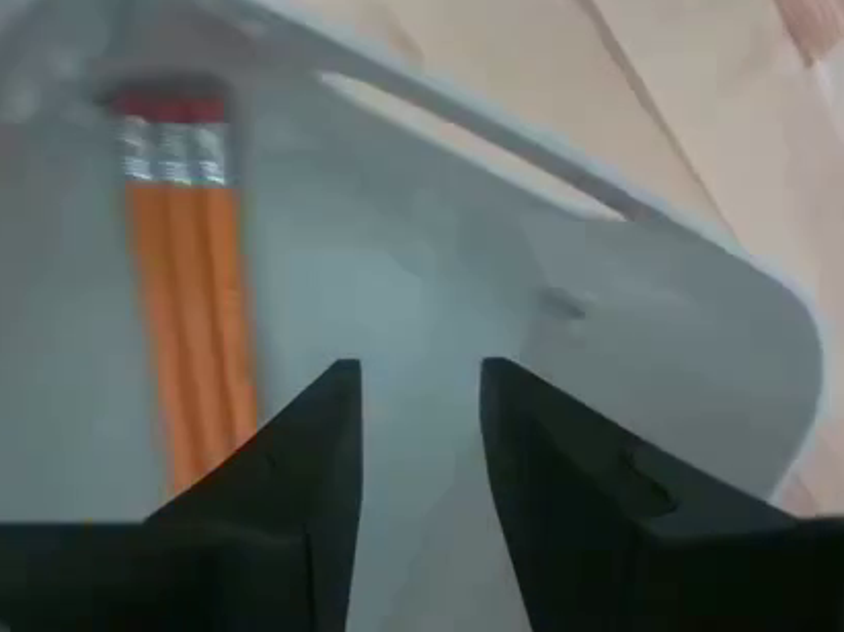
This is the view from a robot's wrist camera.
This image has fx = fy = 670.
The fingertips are 65 millimetres off the work surface.
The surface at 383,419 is 0 millimetres above the work surface.
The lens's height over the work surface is 161 millimetres.
